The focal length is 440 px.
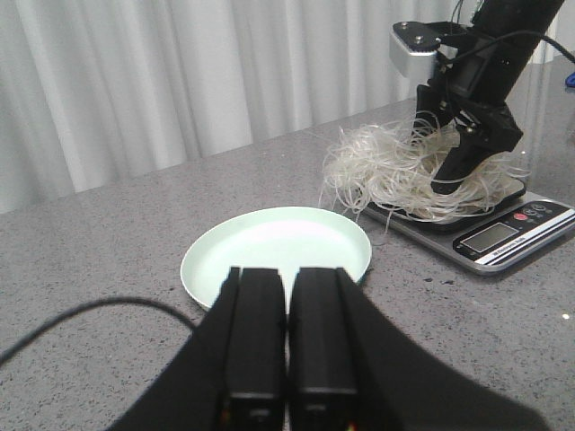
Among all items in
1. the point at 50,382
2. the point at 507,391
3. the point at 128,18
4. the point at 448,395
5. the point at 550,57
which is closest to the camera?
the point at 448,395

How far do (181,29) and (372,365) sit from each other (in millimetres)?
734

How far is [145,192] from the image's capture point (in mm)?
671

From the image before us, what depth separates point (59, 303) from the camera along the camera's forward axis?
439mm

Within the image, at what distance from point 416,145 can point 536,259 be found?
15.3 cm

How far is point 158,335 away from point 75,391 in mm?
72

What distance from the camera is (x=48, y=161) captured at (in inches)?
27.56

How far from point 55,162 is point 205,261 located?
39.1cm

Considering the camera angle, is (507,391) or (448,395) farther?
(507,391)

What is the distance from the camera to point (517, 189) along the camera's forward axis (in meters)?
0.452

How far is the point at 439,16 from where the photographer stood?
949mm

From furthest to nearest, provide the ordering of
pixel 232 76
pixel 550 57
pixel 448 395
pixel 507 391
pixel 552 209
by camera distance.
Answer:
1. pixel 550 57
2. pixel 232 76
3. pixel 552 209
4. pixel 507 391
5. pixel 448 395

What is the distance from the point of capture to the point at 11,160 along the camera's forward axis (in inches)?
26.18

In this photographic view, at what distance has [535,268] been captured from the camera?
39.4 cm

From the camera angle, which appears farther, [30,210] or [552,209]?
[30,210]

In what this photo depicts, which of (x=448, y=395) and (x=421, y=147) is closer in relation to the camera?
(x=448, y=395)

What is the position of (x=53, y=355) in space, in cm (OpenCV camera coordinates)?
(-19.8, 13.4, 37.4)

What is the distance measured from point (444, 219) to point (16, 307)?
1.410 feet

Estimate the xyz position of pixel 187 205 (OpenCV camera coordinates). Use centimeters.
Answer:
(-14.0, 1.3, 61.1)

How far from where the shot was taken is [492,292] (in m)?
0.373

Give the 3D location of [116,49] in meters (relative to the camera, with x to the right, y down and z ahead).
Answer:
(-0.263, -0.223, 0.679)

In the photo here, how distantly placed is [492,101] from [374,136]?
0.126 meters

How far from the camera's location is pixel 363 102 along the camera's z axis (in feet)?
3.024
